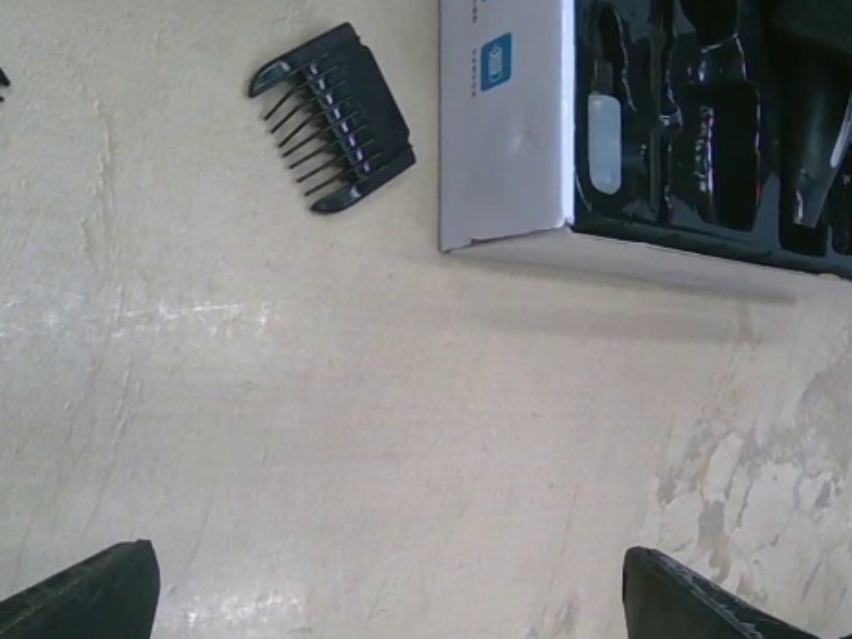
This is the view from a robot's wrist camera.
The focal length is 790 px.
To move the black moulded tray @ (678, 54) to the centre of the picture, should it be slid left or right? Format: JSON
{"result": "left"}
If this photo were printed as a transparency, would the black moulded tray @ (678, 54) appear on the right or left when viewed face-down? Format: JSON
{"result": "left"}
